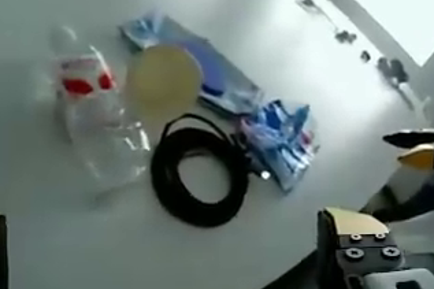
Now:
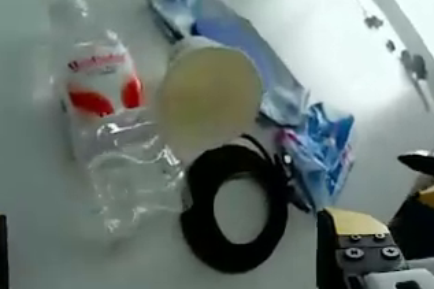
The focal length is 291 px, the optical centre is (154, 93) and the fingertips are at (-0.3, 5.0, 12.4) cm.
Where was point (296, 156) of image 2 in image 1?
[252, 136]
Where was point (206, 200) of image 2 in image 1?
[173, 167]
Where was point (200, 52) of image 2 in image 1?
[151, 50]
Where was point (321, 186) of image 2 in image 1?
[278, 159]
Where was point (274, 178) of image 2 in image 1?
[233, 154]
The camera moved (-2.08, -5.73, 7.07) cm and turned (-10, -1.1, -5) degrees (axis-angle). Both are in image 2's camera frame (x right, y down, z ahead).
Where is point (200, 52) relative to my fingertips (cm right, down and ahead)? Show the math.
In image 1: (151, 50)
Lens distortion: small
Corrected for the turn = (151, 50) rotated by (10, 1.1, 5) degrees = (163, -4)
Shift in y = -4 − 52 = -56 px
Pixels from centre = -4 − 93 = -97 px
Depth = (focal length × move down − pixels from centre × move ahead) / shift = (291 × (-5.73) − (-97) × 7.07) / (-56) = (-1667.43 − (-685.79)) / (-56) = -981.64 / (-56) = 17.5 cm
Right of the camera = (x − centre x) × depth / focal length = (200 − 154) × 17.5 / 291 = 2.8 cm
Down from the camera = (y − centre y) × depth / focal length = (52 − 93) × 17.5 / 291 = -2.5 cm
From the fingertips = (right, down, depth) − fingertips = (2.8, -2.5, 17.5) − (-0.3, 5.0, 12.4) = (3.1, -7.5, 5.1) cm
Between the fingers? no
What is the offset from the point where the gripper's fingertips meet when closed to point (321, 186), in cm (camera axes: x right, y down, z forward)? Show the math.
In image 1: (278, 159)
Lens distortion: too large to triangulate
Estimated depth ≈ 24.8 cm
Right of the camera ≈ 16.9 cm
Down from the camera ≈ 9.4 cm
From the fingertips = (right, down, depth) − fingertips = (16.9, 9.4, 24.8) − (-0.3, 5.0, 12.4) = (17.2, 4.4, 12.4) cm
Between the fingers? no
